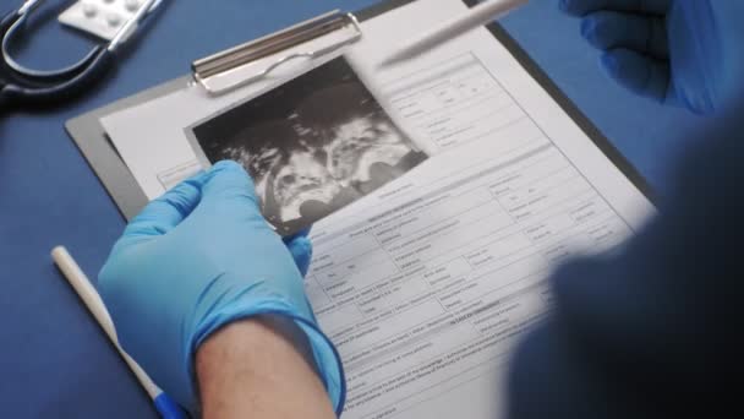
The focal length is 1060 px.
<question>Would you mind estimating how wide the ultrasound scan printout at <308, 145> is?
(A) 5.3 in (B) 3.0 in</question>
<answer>B</answer>
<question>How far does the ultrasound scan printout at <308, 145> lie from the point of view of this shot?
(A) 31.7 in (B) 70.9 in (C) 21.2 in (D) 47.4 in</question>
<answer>C</answer>
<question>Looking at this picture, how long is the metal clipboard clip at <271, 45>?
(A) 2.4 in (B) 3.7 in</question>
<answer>B</answer>
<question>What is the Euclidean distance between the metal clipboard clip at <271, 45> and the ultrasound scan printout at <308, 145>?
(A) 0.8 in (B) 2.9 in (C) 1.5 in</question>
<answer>B</answer>
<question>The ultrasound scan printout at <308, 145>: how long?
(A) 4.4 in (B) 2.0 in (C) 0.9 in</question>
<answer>A</answer>
